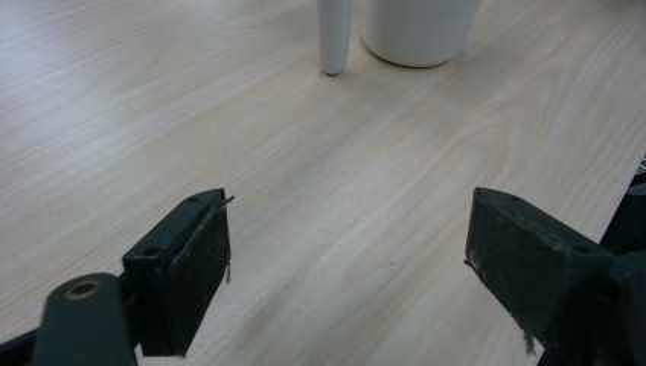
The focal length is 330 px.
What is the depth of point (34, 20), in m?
0.245
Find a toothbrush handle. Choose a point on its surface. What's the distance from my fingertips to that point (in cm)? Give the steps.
Where the fingertips would meet: at (351, 205), depth ≈ 11.4 cm
Toothbrush handle: at (331, 20), depth ≈ 17.6 cm
Forward = object depth - fingertip depth = 17.6 - 11.4 = 6.2 cm
Right of the fingertips ≈ -0.5 cm
Down from the fingertips ≈ -9.5 cm
Total distance = sqrt(forward^2 + right^2 + down^2) = sqrt(6.2^2 + (-0.5)^2 + (-9.5)^2) = 11.4 cm
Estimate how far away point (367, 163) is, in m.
0.167
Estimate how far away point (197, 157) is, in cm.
16.8
